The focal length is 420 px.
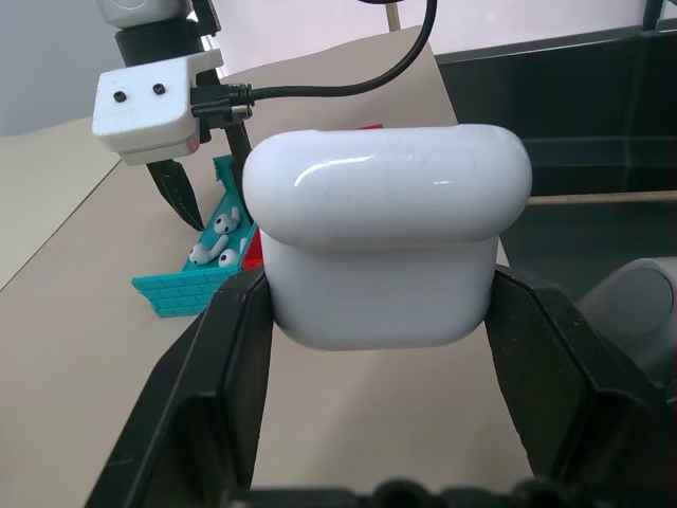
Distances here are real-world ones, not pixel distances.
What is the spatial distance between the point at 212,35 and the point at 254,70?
0.430 m

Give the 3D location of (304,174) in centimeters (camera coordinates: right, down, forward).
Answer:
(-0.6, -1.4, 6.9)

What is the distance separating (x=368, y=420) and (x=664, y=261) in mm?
305

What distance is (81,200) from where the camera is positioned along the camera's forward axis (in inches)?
16.50

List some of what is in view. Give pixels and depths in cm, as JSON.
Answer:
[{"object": "white case", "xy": [387, 227], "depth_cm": 7.1}]

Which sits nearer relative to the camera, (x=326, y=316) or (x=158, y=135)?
(x=326, y=316)

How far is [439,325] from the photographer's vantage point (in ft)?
0.293

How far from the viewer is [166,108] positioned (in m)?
0.190

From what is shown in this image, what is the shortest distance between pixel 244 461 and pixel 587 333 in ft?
0.196

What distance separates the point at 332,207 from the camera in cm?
6.9

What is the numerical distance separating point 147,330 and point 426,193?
0.223 metres

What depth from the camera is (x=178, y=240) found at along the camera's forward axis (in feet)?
1.013

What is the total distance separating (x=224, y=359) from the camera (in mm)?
64

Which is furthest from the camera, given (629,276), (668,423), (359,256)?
(629,276)

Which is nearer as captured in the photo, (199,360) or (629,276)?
(199,360)

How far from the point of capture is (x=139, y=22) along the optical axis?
0.730 feet

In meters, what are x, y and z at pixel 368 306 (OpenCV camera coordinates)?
(0.006, 0.011, 0.088)

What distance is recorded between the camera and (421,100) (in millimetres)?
393
